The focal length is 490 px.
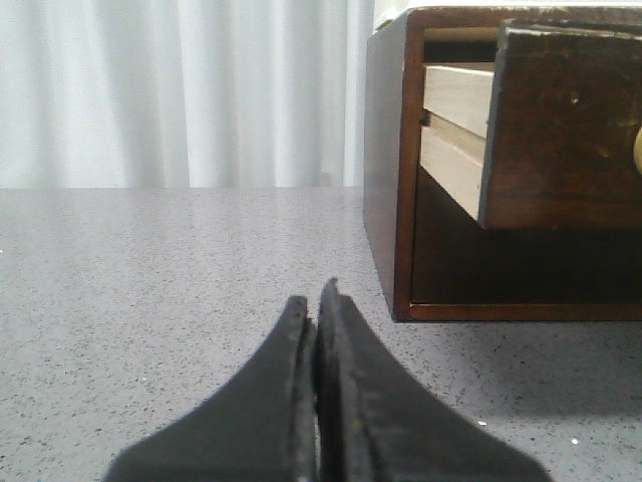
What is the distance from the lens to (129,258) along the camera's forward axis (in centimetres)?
48.3

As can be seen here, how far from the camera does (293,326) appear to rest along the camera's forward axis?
0.353 ft

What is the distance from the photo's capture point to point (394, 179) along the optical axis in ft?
1.12

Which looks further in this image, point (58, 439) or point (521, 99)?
point (58, 439)

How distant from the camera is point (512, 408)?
268 millimetres

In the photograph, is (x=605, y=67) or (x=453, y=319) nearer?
(x=605, y=67)

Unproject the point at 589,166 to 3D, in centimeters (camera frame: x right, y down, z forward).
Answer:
(10.5, -2.1, 19.5)

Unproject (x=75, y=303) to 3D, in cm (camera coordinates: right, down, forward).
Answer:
(-19.3, 6.7, 38.8)

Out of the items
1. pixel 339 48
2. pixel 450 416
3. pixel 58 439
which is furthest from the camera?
pixel 339 48

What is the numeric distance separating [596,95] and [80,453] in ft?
0.90

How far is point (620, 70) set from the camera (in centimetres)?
18.4

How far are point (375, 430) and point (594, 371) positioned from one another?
0.29 m

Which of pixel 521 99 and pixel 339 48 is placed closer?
pixel 521 99

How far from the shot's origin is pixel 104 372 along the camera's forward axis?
30.0 centimetres

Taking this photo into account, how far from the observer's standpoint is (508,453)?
0.06 meters

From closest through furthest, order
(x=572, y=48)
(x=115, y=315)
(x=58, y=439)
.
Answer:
(x=572, y=48) → (x=58, y=439) → (x=115, y=315)

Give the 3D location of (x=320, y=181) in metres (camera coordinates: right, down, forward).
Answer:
(-0.002, -0.059, 0.771)

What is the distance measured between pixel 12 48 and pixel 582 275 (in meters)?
0.76

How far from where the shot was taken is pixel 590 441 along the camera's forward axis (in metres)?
0.24

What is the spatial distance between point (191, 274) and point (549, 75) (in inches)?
13.58

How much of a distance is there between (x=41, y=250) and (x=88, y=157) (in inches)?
10.96

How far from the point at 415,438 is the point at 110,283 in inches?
16.24

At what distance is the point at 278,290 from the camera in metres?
0.41
